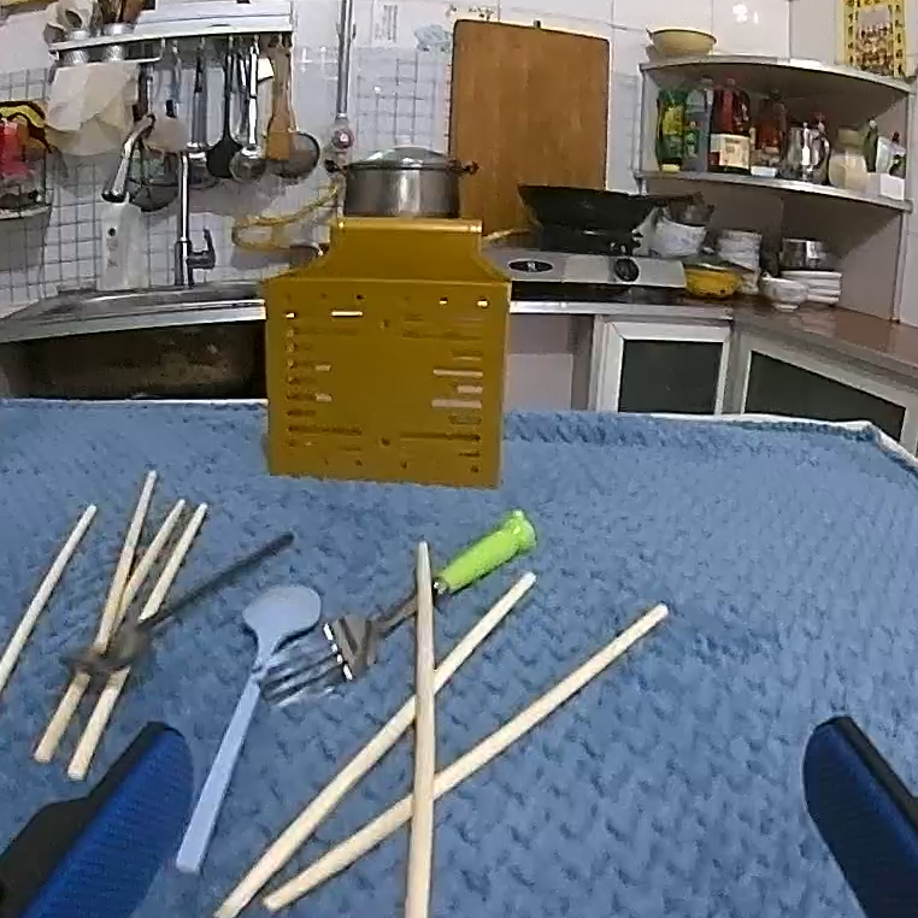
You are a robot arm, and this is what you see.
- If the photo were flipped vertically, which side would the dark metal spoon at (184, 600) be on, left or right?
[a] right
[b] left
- b
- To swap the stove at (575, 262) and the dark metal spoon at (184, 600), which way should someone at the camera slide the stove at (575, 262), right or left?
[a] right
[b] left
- b
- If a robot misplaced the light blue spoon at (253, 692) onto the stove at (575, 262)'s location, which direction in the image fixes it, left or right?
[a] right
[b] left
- b
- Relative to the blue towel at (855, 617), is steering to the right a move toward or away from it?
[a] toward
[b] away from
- a
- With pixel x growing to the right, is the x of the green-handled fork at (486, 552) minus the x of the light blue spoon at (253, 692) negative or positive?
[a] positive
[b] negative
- a
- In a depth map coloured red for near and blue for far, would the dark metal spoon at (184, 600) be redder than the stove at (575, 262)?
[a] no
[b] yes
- b
